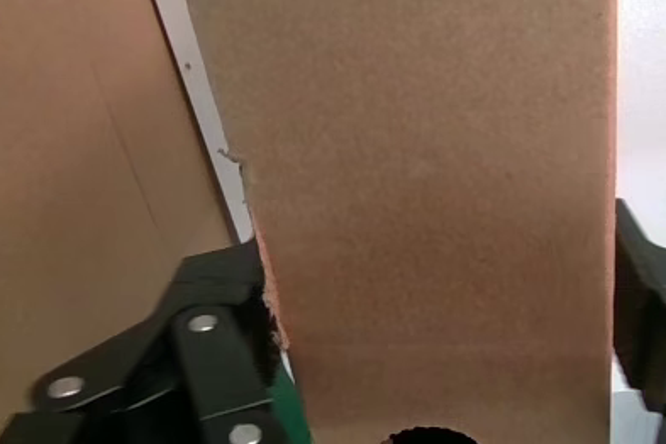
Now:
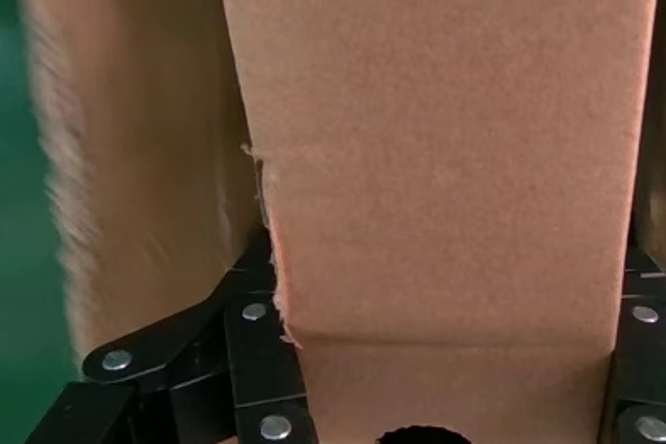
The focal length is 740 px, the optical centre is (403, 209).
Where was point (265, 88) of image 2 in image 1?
moved
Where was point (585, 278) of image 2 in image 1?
moved
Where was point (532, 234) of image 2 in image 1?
moved
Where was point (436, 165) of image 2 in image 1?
moved
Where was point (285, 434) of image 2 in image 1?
on the gripper
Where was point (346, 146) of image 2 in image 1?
moved
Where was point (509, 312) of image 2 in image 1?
moved
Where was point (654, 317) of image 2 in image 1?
on the gripper
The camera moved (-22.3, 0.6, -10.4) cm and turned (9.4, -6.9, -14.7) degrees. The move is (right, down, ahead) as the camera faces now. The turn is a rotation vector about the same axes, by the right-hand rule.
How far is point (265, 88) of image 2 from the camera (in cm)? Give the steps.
Match in image 1: it moved, so can't triangulate
Depth ~ 10.1 cm
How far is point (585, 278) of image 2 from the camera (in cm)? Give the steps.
Match in image 1: it moved, so can't triangulate
Depth ~ 11.2 cm
